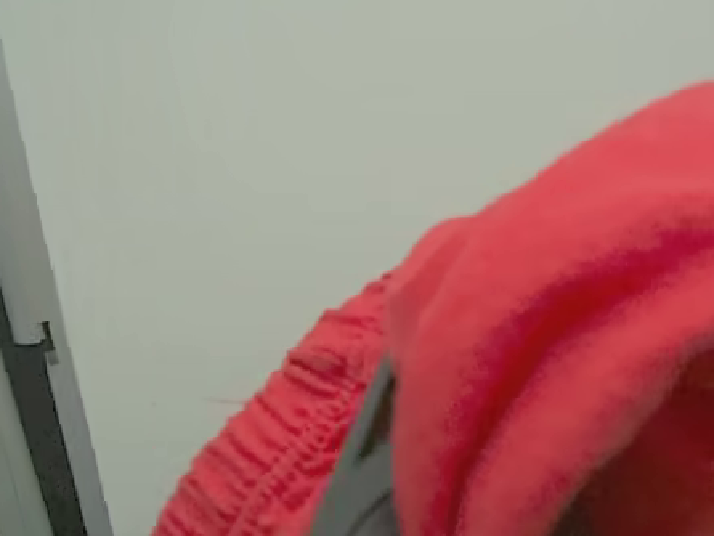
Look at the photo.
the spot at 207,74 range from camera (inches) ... 22.4
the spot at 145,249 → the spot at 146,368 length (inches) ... 3.6
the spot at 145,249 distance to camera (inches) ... 23.0
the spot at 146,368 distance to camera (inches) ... 24.0
